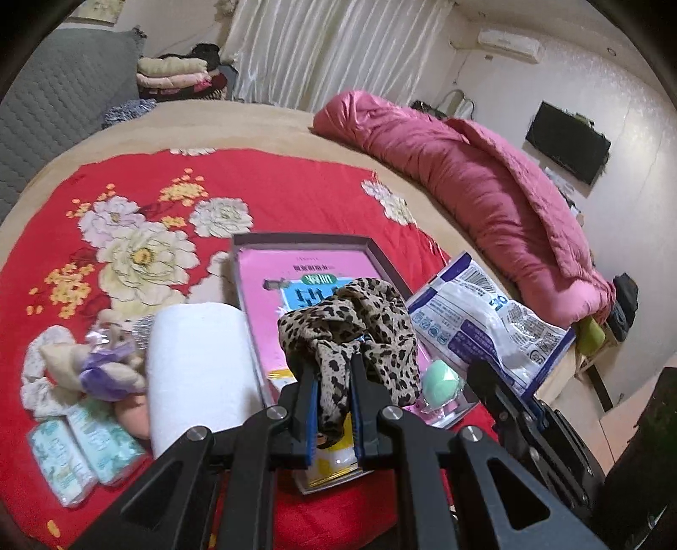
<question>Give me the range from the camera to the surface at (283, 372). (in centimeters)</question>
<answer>Roughly 23 centimeters.</answer>
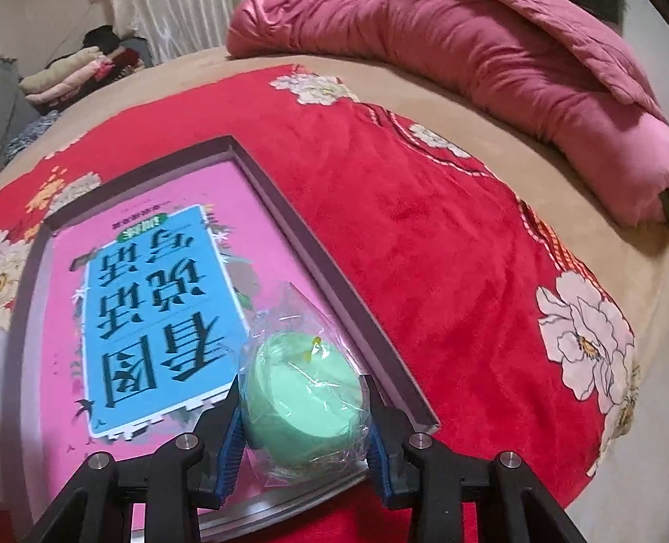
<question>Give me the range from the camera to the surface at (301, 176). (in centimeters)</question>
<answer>Roughly 27 centimeters.</answer>
